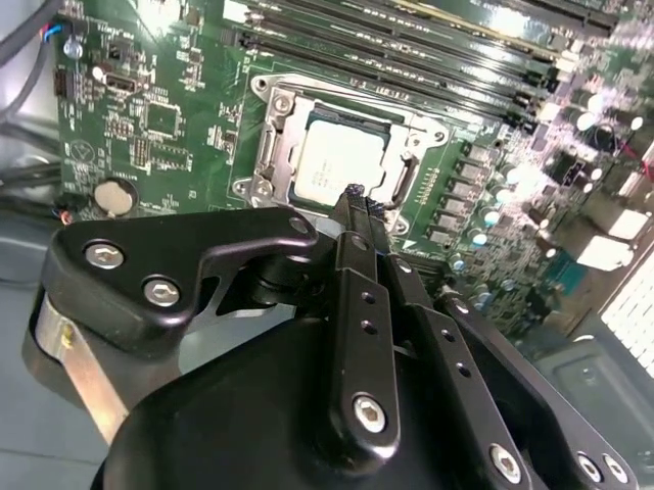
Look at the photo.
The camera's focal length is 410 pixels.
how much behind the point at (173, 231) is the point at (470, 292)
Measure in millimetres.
177 millimetres
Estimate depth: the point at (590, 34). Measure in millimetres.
183 millimetres
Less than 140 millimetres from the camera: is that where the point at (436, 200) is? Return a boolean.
False
